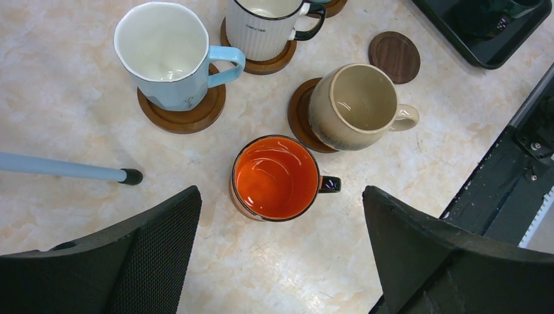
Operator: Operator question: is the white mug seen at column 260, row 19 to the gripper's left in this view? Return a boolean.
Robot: true
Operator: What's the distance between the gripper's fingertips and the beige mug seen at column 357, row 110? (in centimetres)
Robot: 25.7 cm
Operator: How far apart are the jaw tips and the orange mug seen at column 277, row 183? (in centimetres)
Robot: 21.2 cm
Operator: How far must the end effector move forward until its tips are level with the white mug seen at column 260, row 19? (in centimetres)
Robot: 22.5 cm
